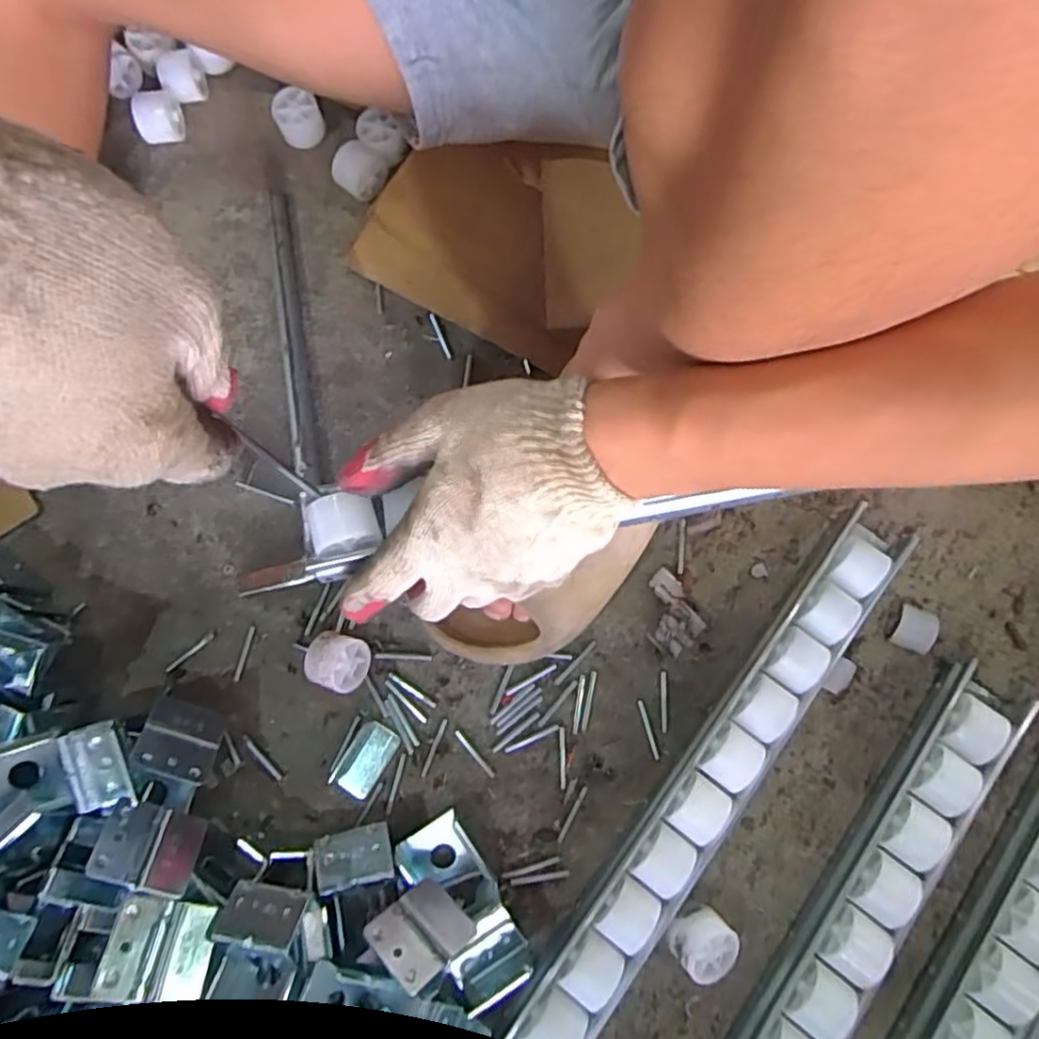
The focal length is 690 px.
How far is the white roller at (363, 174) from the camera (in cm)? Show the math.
Edge pixels: (335, 153), (382, 187)
True size ≈ 4.4 cm
Apparent size = √((382 - 335)² + (187 - 153)²) = 58 px
Distance = focal length · true size / apparent size = 690 · 4.4 / 58 = 52.3 cm
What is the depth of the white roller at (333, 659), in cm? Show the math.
Edge pixels: (305, 652), (369, 670)
True size ≈ 4.3 cm
Apparent size = √((369 - 305)² + (670 - 652)²) = 66 px
Distance = focal length · true size / apparent size = 690 · 4.3 / 66 = 45.0 cm
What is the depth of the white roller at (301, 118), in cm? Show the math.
Edge pixels: (298, 88), (298, 149)
True size ≈ 4.7 cm
Apparent size = 149 - 88 = 61 px
Distance = focal length · true size / apparent size = 690 · 4.7 / 61 = 53.2 cm
